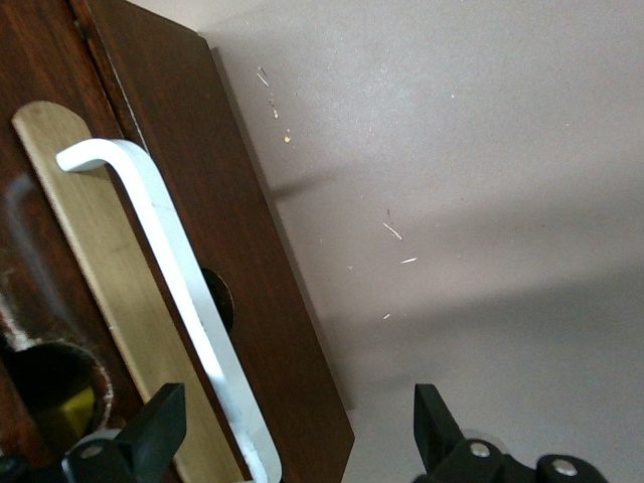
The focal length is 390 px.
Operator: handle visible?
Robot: Yes
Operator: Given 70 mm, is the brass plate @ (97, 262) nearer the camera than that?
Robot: No
